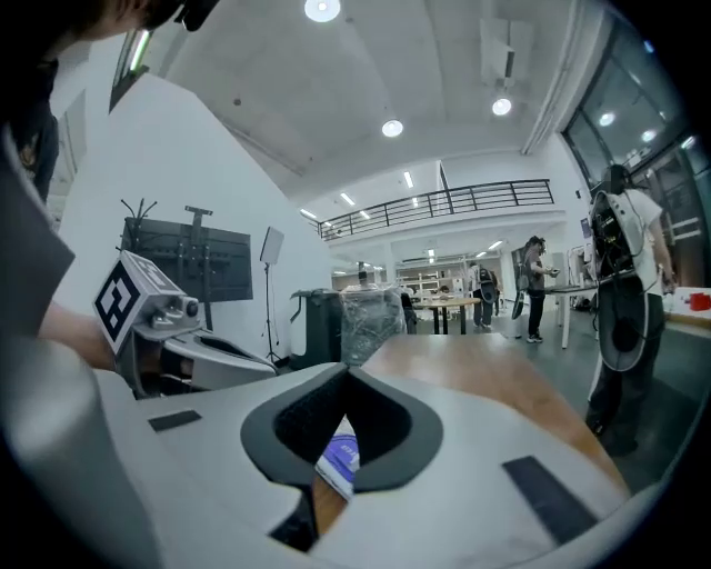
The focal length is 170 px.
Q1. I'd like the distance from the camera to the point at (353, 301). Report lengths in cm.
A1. 141.8

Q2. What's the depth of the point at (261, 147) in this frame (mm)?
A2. 3610

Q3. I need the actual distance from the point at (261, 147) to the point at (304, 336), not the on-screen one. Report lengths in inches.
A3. 204.0

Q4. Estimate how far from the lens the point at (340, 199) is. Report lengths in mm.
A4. 5946

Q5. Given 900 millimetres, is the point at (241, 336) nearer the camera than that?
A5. No

